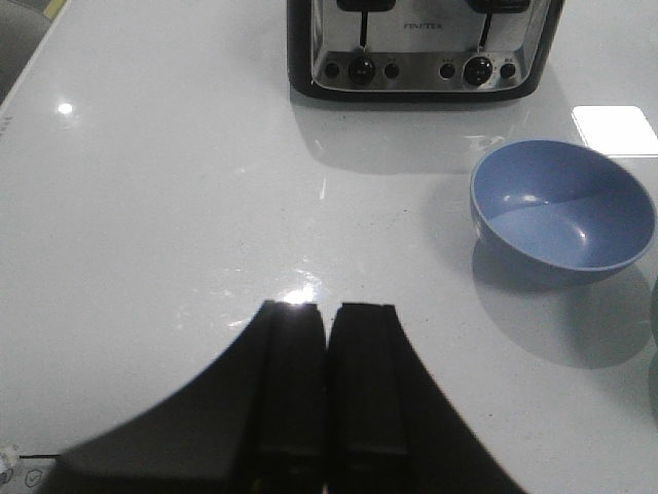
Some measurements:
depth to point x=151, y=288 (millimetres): 398
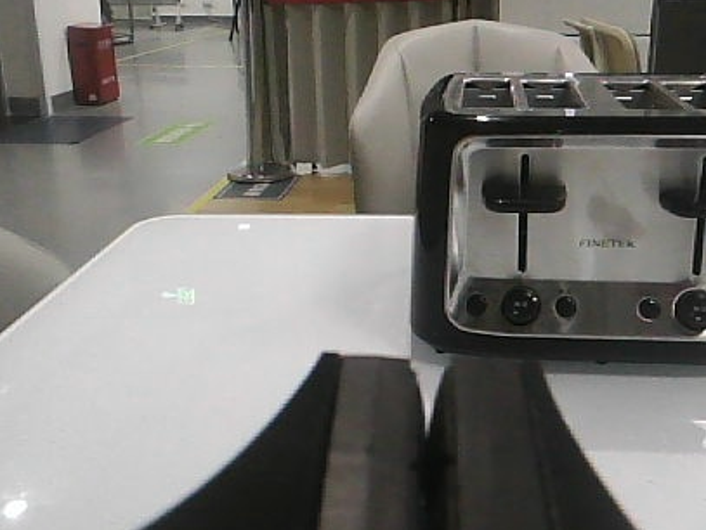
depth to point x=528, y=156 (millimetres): 536
